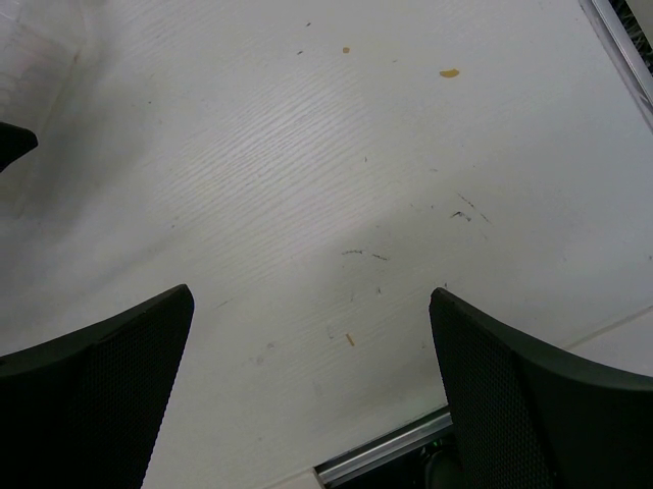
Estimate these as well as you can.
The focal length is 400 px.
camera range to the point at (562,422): 2.5 inches
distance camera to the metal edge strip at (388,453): 12.6 inches
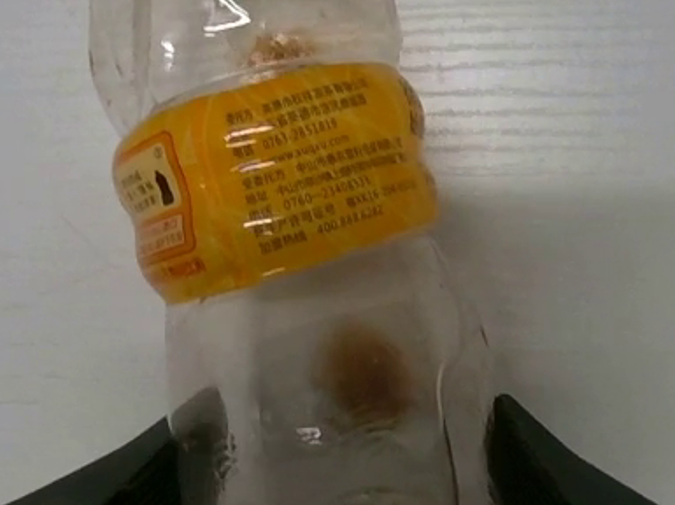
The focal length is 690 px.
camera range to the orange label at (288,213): 4.1 inches
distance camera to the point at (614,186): 6.0 inches
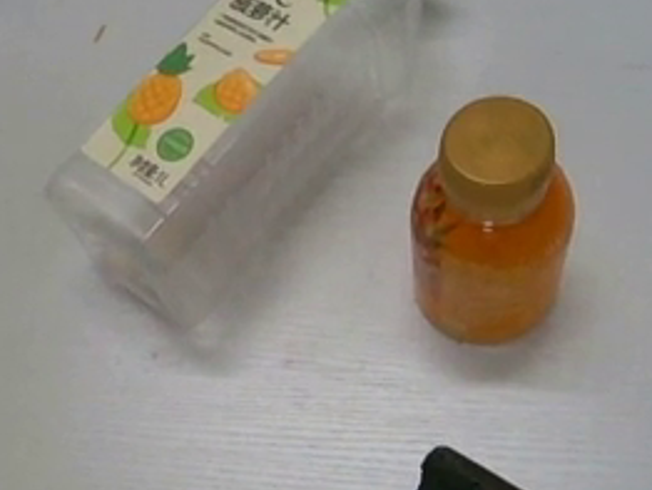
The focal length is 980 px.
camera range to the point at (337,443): 17.2 inches
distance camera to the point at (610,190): 19.0 inches
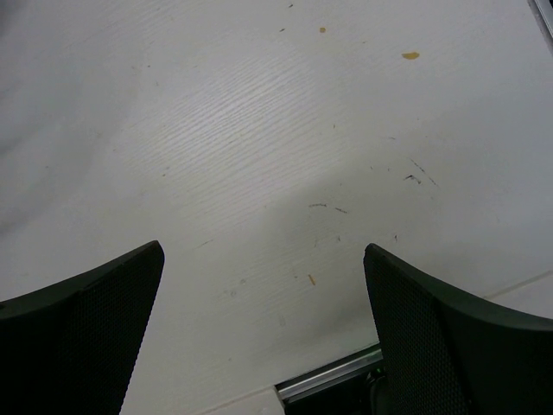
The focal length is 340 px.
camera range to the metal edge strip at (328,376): 12.8 inches
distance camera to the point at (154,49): 12.5 inches
